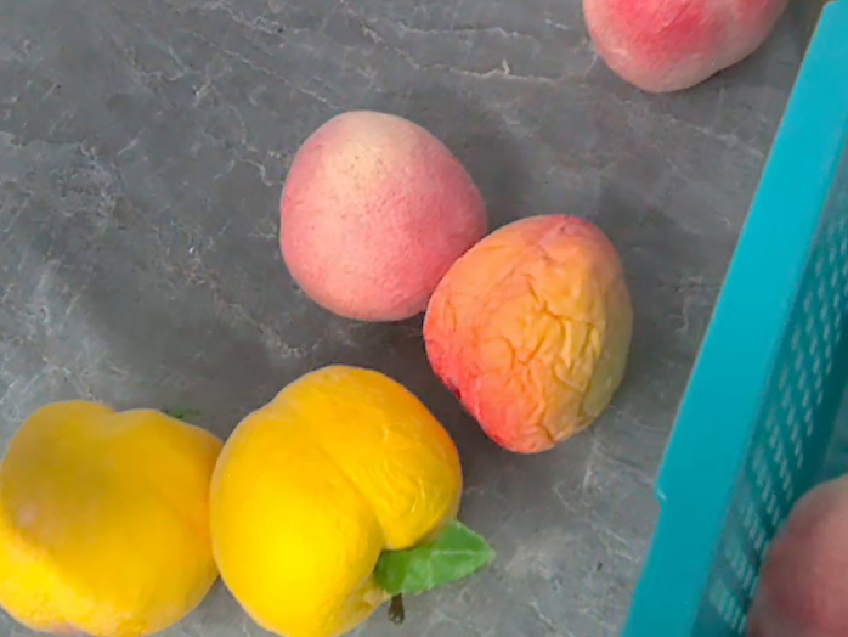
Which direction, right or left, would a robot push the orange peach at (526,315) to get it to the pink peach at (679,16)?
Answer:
right
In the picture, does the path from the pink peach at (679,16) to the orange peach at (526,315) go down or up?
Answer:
down
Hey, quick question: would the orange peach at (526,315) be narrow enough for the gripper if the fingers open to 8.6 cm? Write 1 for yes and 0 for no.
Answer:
1
